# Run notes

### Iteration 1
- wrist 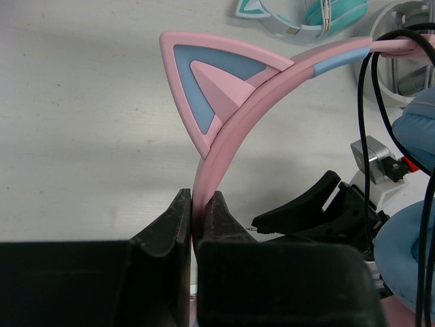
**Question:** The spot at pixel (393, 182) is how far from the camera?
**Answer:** 28.0 centimetres.


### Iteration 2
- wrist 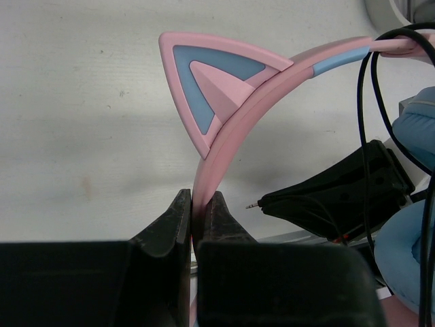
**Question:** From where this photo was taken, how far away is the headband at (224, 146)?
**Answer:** 11.2 centimetres.

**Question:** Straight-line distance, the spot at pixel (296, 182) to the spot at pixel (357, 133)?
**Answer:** 13.8 centimetres.

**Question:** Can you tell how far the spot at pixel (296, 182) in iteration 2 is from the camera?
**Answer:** 40.3 centimetres.

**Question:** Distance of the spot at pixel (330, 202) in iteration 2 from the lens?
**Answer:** 25.7 centimetres.

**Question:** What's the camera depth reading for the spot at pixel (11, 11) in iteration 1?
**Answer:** 30.2 centimetres.

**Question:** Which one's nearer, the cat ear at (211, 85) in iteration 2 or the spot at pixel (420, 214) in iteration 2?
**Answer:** The cat ear at (211, 85) in iteration 2.

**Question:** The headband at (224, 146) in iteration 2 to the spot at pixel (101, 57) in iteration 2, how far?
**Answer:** 22.6 centimetres.

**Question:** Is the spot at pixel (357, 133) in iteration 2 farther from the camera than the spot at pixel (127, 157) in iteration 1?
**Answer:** Yes.

